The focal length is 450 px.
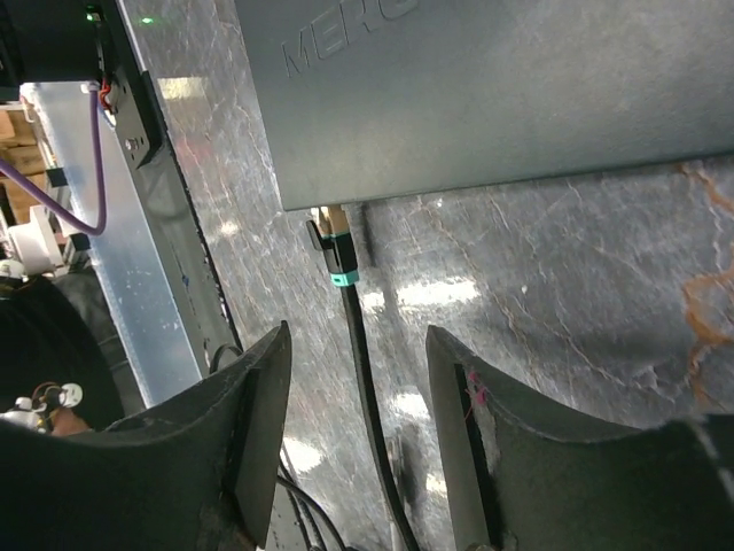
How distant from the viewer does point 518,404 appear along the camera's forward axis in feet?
0.275

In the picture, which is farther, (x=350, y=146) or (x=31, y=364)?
(x=31, y=364)

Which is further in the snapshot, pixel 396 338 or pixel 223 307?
pixel 223 307

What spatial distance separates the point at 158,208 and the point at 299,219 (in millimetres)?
221

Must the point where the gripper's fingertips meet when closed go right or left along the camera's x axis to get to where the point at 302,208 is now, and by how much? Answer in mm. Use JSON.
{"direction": "left", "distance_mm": 22}

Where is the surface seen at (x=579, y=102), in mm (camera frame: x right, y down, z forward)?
(41, -33, 85)

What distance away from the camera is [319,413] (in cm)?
27.3

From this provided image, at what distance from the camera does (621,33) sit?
3.00 inches

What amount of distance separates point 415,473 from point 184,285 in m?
0.275

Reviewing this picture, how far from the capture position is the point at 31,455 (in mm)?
38

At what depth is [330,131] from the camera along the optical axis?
0.471 ft

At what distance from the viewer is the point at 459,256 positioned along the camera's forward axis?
152 millimetres

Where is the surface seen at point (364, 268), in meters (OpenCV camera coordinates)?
(0.000, -0.004, 0.194)

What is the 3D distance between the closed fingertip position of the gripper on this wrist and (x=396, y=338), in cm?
4.6

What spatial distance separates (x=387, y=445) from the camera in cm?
22.4

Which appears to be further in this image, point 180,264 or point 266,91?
point 180,264

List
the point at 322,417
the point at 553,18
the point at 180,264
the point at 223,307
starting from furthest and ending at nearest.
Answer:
1. the point at 180,264
2. the point at 223,307
3. the point at 322,417
4. the point at 553,18

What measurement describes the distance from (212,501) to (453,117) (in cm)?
9.4

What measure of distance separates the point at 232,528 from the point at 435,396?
72 millimetres

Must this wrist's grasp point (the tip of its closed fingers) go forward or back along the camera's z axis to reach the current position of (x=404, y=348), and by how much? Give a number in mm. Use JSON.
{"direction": "forward", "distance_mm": 41}

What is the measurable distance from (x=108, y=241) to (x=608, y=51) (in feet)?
2.162

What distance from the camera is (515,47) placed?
0.298 ft

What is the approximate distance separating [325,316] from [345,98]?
12.3 centimetres

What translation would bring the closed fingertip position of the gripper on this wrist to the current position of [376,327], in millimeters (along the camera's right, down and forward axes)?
(7, 2, 52)

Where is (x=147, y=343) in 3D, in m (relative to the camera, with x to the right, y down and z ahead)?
(-0.297, 0.092, 0.608)

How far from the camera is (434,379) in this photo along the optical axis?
0.138 m

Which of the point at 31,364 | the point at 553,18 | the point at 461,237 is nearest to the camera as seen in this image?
the point at 553,18
